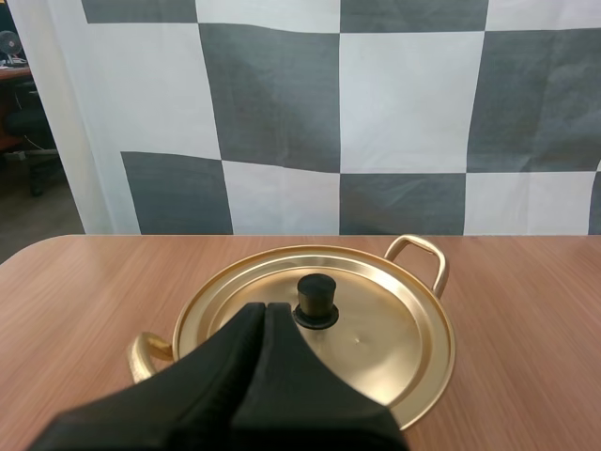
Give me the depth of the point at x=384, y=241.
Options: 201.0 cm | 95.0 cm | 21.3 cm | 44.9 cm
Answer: 44.9 cm
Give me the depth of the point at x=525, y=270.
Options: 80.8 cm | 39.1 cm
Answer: 39.1 cm
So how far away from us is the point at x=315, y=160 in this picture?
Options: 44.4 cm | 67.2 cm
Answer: 44.4 cm
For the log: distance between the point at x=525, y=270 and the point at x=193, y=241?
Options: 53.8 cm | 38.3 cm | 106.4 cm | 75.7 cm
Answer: 38.3 cm
